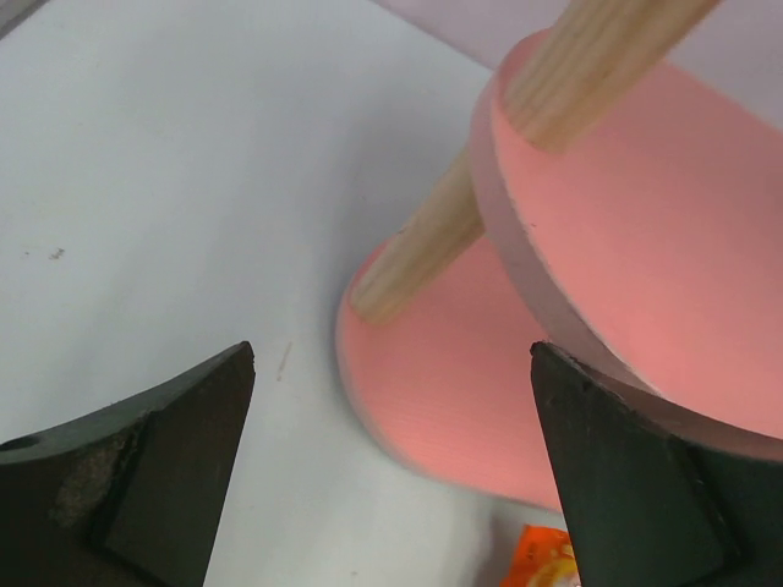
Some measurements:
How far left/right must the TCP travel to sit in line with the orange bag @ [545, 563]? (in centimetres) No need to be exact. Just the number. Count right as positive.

8

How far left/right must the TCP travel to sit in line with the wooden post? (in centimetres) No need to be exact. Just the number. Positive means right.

6

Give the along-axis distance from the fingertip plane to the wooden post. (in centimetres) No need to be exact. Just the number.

5

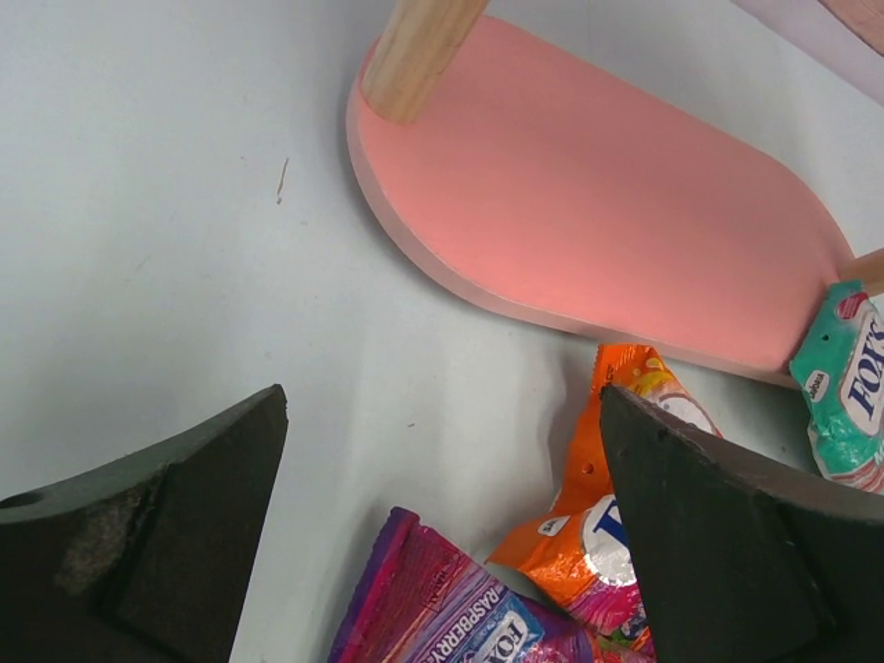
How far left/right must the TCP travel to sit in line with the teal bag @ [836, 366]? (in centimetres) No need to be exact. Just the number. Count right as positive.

23

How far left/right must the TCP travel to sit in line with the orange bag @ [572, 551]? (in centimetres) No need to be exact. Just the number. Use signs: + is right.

5

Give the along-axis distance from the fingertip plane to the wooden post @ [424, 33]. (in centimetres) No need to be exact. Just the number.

14

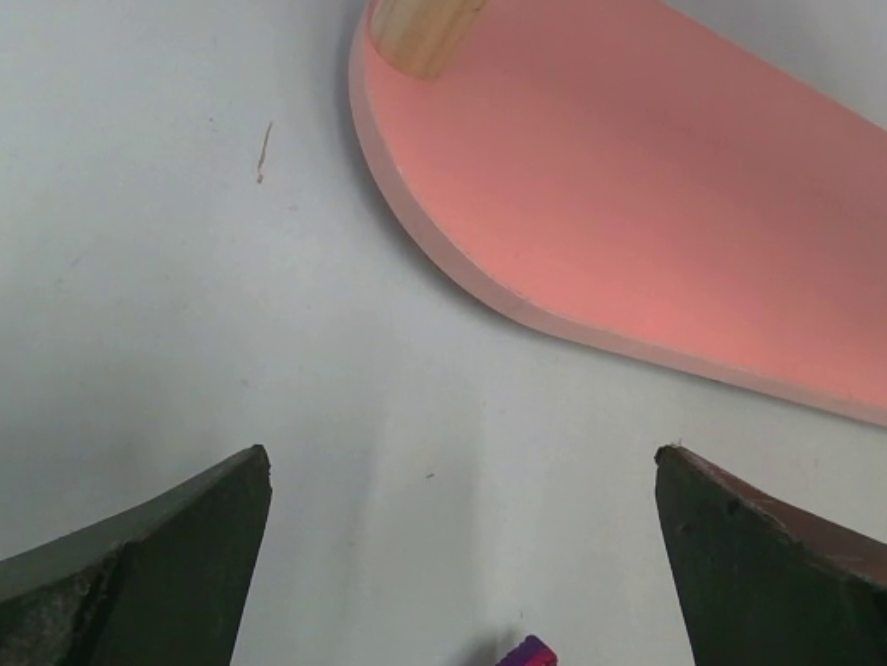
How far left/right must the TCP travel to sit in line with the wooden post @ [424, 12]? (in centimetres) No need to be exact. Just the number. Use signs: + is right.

-1

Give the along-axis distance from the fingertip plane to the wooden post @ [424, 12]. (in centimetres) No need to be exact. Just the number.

14

